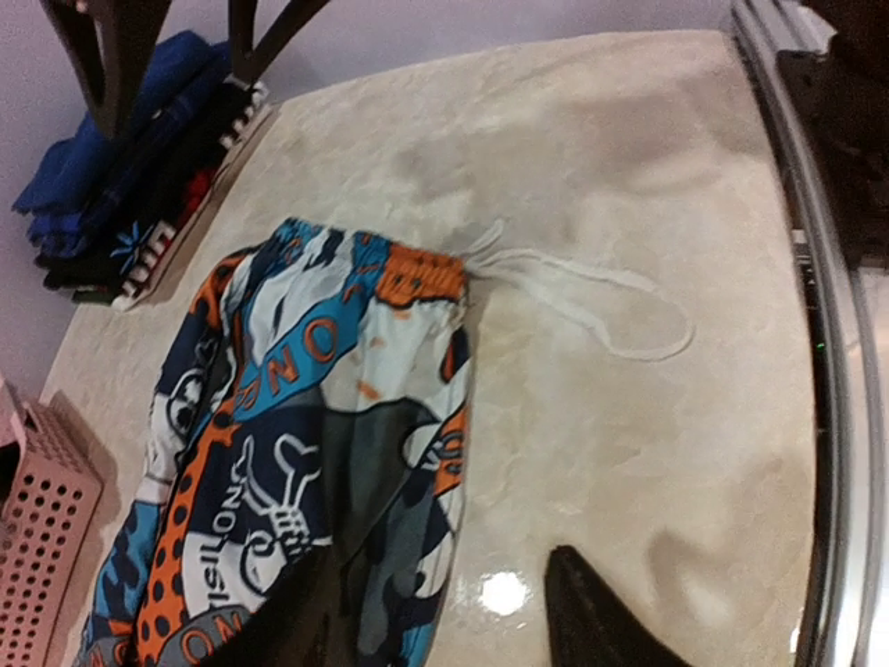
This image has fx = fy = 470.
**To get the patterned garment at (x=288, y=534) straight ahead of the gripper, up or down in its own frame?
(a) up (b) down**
b

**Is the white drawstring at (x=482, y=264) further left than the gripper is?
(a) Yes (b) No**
b

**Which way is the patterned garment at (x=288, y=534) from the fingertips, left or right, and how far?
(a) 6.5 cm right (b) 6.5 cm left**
b

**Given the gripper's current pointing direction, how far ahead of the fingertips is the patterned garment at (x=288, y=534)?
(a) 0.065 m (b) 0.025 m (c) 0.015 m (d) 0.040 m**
a

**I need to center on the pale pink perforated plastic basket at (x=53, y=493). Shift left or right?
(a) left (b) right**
a

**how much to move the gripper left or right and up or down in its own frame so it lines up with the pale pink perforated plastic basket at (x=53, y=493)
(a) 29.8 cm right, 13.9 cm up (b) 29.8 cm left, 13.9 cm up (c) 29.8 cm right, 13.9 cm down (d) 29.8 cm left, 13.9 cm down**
d

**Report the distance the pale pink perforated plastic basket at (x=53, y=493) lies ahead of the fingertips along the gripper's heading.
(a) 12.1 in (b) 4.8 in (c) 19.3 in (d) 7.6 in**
b

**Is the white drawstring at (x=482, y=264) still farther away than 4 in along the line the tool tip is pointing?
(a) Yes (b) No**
a

